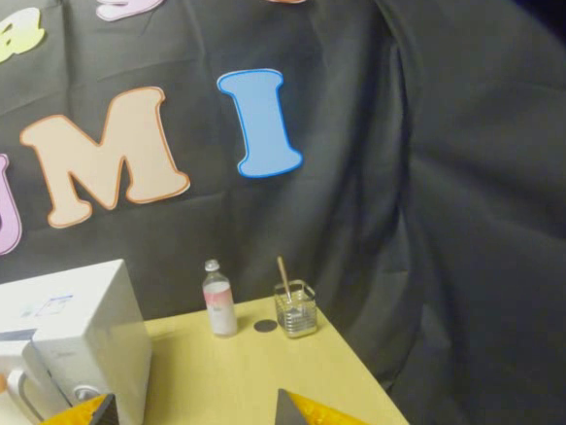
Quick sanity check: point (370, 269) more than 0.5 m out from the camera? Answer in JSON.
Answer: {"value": true}
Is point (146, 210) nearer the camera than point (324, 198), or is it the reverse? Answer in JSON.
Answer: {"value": "point (146, 210)"}
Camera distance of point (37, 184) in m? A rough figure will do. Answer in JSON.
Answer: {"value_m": 0.57}
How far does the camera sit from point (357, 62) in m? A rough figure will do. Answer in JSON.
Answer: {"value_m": 0.74}
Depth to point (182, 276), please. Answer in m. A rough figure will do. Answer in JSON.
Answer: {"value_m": 0.71}
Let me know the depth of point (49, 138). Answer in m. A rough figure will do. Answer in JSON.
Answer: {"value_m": 0.56}
